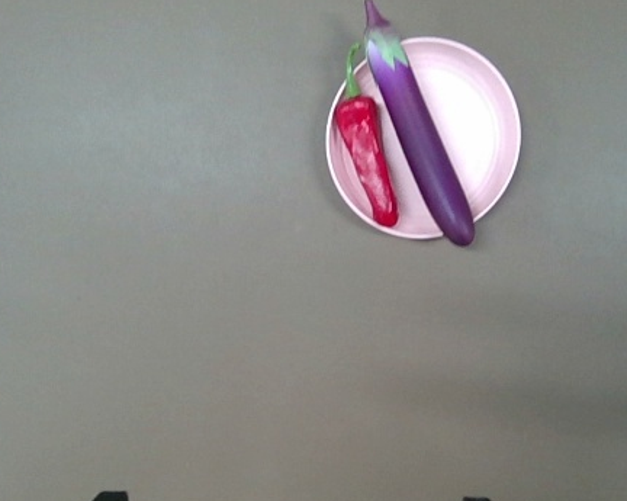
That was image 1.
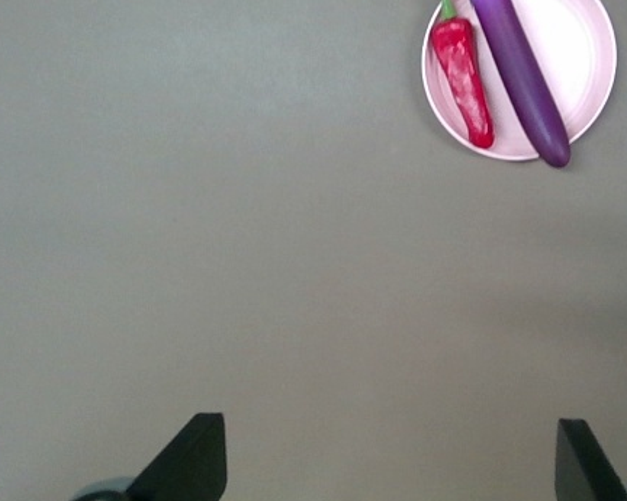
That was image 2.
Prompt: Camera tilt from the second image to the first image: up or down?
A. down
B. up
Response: B. up

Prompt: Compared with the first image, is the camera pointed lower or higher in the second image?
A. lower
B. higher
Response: A. lower

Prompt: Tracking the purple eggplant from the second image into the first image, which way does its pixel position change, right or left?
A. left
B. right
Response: A. left

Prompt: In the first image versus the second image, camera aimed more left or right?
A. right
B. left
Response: A. right

